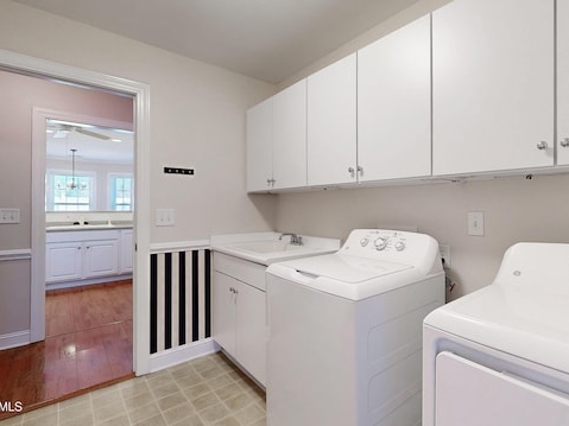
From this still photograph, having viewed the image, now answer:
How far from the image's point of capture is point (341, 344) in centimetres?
108

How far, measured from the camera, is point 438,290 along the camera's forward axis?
138 cm

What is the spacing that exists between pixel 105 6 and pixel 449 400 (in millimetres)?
2509

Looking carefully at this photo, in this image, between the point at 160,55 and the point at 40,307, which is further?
the point at 40,307

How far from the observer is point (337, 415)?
1.10 m

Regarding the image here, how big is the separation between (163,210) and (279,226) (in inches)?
39.6

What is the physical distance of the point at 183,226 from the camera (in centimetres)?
240

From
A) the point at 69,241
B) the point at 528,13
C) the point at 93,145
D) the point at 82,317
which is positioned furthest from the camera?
the point at 93,145

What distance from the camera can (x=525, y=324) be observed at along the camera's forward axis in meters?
0.66

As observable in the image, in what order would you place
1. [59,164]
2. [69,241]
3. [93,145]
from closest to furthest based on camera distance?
[69,241] → [93,145] → [59,164]

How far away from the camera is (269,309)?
1486 millimetres

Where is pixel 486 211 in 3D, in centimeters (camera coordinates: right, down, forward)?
(99, -1, 135)

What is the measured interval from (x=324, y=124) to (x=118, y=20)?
148cm

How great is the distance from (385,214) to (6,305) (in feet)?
10.4

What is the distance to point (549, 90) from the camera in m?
0.90

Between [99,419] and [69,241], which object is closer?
[99,419]

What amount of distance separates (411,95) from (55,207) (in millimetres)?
7463

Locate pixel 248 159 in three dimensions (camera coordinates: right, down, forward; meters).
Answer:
(-0.29, -0.47, 2.62)

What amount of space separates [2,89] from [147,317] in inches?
91.3

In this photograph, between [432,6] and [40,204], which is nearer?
[432,6]

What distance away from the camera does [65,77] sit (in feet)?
6.52

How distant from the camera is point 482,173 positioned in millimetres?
1142

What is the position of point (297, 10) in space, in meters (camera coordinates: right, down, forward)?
(0.09, -1.22, 1.77)
